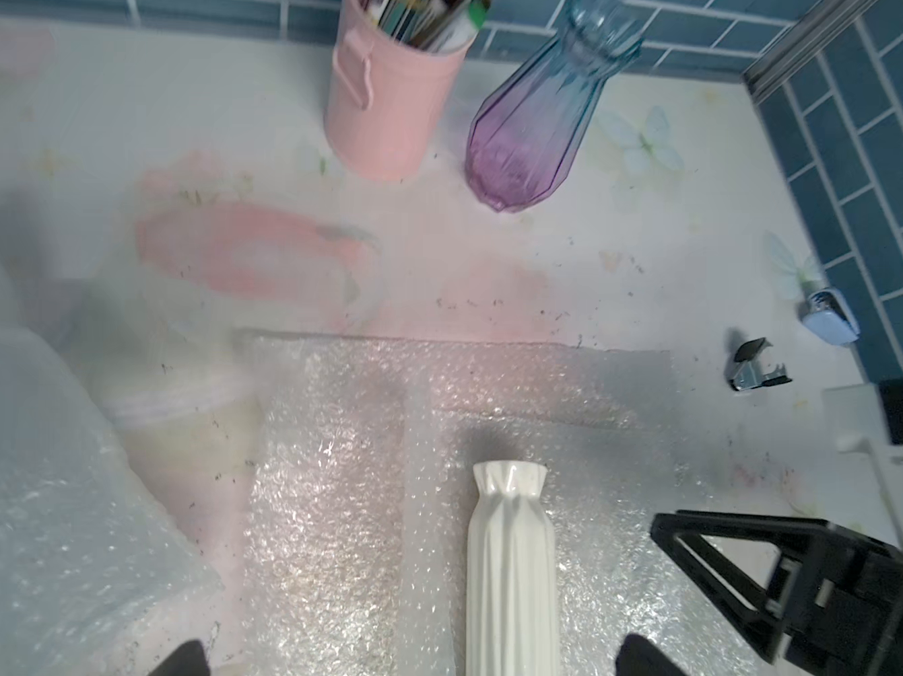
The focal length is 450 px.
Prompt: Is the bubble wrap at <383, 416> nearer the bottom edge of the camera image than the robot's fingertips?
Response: no

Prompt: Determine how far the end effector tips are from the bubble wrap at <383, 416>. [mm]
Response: 245

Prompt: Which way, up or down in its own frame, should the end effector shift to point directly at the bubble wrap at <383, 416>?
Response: down

